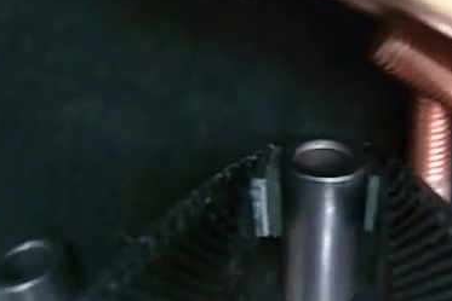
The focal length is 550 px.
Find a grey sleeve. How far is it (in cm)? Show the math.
Location: (324, 224)
Edge pixels: (282, 227), (362, 227)
Apparent size = 362 - 282 = 80 px
Real size ~ 1.7 cm
Distance = focal length * real size / apparent size = 550 * 1.7 / 80 = 11.7 cm
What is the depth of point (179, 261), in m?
0.092
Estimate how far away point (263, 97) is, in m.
0.120
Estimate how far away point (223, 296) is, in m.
0.088
